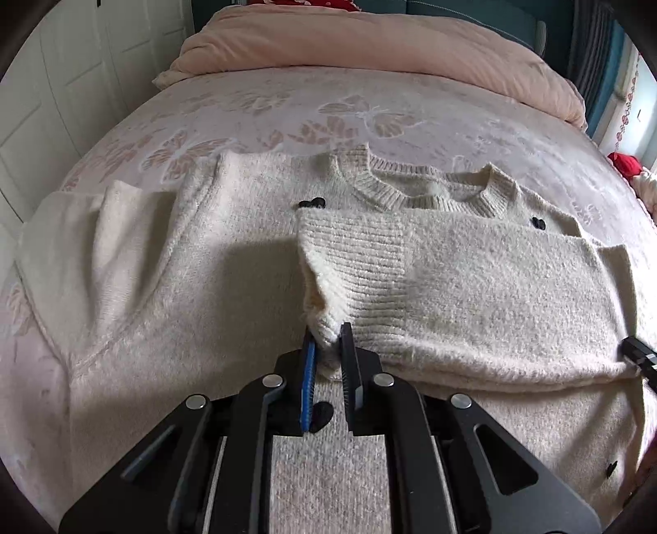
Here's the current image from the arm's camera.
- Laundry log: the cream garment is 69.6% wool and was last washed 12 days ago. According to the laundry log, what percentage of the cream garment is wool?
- The log says the cream garment is 69.6% wool.
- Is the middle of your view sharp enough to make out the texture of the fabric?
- Yes, the middle is in focus and the knit texture shows clearly.
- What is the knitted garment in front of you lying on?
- It is lying on a bed with a pale, patterned cover.
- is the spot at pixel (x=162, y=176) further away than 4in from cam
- Yes.
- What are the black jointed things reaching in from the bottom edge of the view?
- Your gripper's jaws
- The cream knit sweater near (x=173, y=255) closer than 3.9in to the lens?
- No.
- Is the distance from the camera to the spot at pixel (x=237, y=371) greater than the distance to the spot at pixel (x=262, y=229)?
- No.
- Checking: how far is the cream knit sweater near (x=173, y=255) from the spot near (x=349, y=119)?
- About 10.4in.
